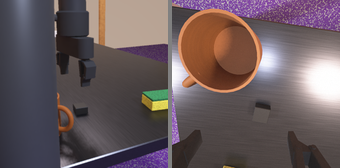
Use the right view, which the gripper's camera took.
**Question:** How far do I shift left or right to line up with the mug at (219, 51)?
**Answer:** Left 5 cm

**Question:** What distance lies between the block at (261, 113) and the tips of the gripper?
**Answer:** 8 cm

**Question:** in the cam frame, jaws up or down toward the mug at (219, 51)
**Answer:** Up

**Question:** Along the approach axis, how far is the mug at (219, 51) ahead of the jaws?
**Answer:** 9 cm

